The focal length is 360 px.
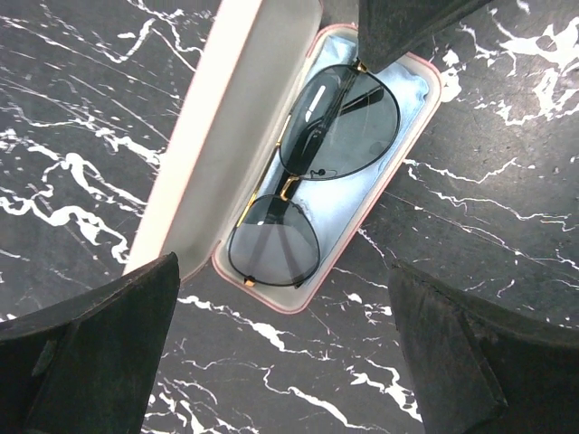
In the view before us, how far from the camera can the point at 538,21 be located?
6.49 inches

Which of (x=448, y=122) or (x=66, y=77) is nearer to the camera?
(x=448, y=122)

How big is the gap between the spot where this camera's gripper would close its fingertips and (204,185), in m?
0.048

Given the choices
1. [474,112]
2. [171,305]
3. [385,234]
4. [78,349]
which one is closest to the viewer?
[78,349]

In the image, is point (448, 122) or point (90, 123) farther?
point (90, 123)

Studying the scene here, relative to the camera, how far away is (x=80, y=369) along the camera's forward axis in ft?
0.261

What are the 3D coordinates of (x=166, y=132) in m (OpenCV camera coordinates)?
(-0.075, -0.056, 0.230)

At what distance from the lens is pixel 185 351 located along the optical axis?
0.913 ft

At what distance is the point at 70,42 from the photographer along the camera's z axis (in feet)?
0.754

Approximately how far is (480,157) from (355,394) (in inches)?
6.96

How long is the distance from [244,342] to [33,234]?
0.633 feet

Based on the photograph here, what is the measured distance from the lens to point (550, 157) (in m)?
0.179

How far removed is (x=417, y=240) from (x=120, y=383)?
0.555ft

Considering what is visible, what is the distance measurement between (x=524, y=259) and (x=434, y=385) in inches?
5.32

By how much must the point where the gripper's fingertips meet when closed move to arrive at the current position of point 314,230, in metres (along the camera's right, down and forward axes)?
(0.021, -0.012, 0.071)

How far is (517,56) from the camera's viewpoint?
0.171m

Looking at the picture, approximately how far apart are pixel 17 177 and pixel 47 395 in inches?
10.57

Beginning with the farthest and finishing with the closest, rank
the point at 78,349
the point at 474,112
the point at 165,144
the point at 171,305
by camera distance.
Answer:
the point at 165,144, the point at 474,112, the point at 171,305, the point at 78,349

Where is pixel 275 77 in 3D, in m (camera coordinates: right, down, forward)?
(-0.004, -0.067, 0.167)

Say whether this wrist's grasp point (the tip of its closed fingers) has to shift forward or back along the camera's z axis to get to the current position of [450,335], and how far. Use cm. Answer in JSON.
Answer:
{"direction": "back", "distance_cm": 6.0}

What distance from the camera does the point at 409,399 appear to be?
0.239 meters

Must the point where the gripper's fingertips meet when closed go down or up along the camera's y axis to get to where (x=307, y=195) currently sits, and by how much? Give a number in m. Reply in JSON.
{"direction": "up", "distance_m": 0.033}

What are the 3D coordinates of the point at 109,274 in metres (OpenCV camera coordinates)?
(-0.136, 0.043, 0.276)

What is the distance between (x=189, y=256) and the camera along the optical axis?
0.641ft

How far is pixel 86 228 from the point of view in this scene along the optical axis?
26.9 centimetres

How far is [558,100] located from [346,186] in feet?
0.365

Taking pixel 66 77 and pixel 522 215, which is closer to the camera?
pixel 522 215
